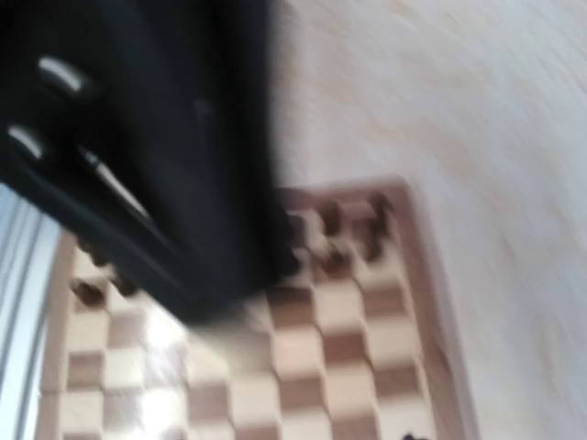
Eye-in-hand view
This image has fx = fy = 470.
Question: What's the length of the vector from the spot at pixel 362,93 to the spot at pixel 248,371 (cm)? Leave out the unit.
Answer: 28.1

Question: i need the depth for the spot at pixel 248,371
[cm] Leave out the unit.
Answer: 30.0

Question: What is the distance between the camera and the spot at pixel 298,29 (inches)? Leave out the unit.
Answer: 19.7

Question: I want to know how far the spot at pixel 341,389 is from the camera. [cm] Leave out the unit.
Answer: 28.7

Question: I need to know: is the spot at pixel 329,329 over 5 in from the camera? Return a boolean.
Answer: true

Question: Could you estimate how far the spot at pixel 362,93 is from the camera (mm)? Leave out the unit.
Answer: 441

